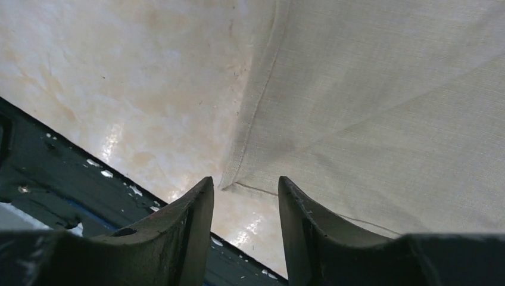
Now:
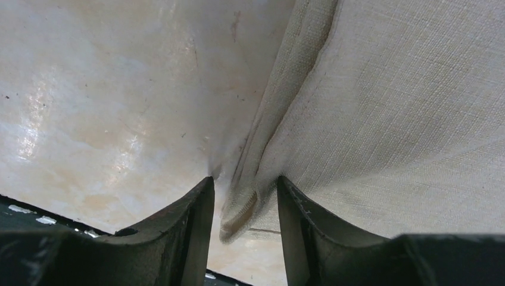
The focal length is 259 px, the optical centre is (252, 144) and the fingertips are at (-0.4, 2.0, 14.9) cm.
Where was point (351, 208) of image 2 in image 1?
[325, 170]
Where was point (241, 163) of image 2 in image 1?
[237, 129]
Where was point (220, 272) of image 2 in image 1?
[225, 238]
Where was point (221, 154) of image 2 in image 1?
[224, 117]
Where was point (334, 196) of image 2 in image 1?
[310, 158]
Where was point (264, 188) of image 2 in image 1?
[254, 149]
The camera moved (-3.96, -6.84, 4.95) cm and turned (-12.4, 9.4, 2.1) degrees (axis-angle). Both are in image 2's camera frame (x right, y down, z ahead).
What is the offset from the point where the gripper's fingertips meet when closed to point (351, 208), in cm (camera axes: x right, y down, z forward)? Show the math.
In image 1: (325, 170)
Lens distortion: small
With the camera's turn undone = (325, 170) rotated by (12.4, -9.4, -2.1) degrees = (281, 112)
Shift in y = 112 - 208 = -96 px
Pixels from centre = 112 - 144 = -32 px
Depth = (focal length * move down - pixels from centre * move ahead) / shift = (259 * (-6.84) - (-32) * 4.95) / (-96) = (-1771.56 - (-158.4)) / (-96) = -1613.16 / (-96) = 16.8 cm
Right of the camera = (x - centre x) * depth / focal length = (351 - 252) * 16.8 / 259 = 6.4 cm
Down from the camera = (y - centre y) * depth / focal length = (208 - 144) * 16.8 / 259 = 4.2 cm
From the fingertips = (right, down, depth) - fingertips = (6.4, 4.2, 16.8) - (-0.4, 2.0, 14.9) = (6.8, 2.2, 1.9) cm
Between the fingers? no
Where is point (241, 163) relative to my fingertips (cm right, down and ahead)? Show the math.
In image 1: (237, 129)
Lens distortion: small
With the camera's turn undone = (237, 129) rotated by (12.4, -9.4, -2.1) degrees = (190, 71)
Shift in y = 71 - 163 = -92 px
Pixels from centre = 71 - 144 = -73 px
Depth = (focal length * move down - pixels from centre * move ahead) / shift = (259 * (-6.84) - (-73) * 4.95) / (-92) = (-1771.56 - (-361.35)) / (-92) = -1410.21 / (-92) = 15.3 cm
Right of the camera = (x - centre x) * depth / focal length = (241 - 252) * 15.3 / 259 = -0.6 cm
Down from the camera = (y - centre y) * depth / focal length = (163 - 144) * 15.3 / 259 = 1.1 cm
From the fingertips = (right, down, depth) - fingertips = (-0.6, 1.1, 15.3) - (-0.4, 2.0, 14.9) = (-0.2, -0.9, 0.4) cm
Between the fingers? maybe
